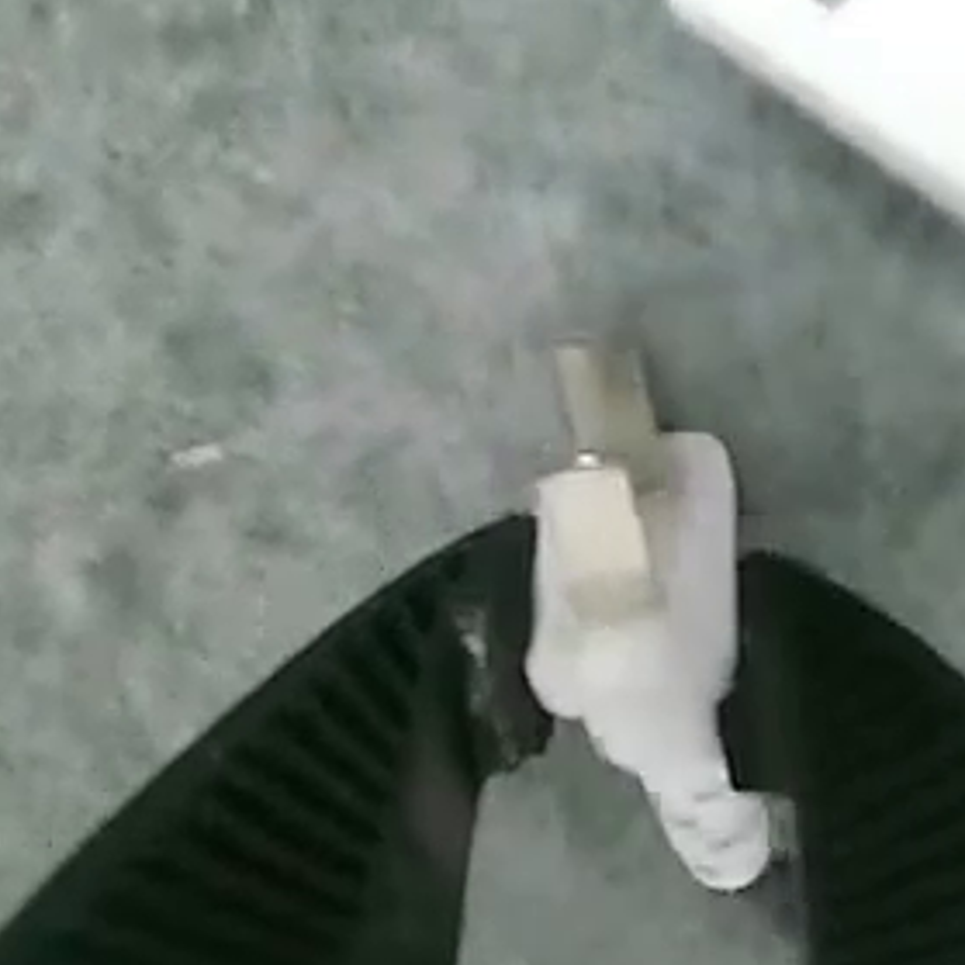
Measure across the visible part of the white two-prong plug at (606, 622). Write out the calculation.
Actual size ≈ 1.4 cm
Edges: (533, 629), (733, 611)
Apparent size = sqrt((733 - 533)^2 + (629 - 611)^2) = 201 px
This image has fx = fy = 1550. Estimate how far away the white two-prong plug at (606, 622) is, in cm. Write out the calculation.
Distance = focal length * actual size / apparent size = 1550 * 1.4 / 201 = 10.8 cm
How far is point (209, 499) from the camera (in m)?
0.125
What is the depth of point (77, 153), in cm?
11.1
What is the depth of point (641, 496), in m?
0.114
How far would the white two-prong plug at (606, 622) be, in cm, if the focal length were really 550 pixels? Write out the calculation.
Distance = focal length * actual size / apparent size = 550 * 1.4 / 201 = 3.8 cm
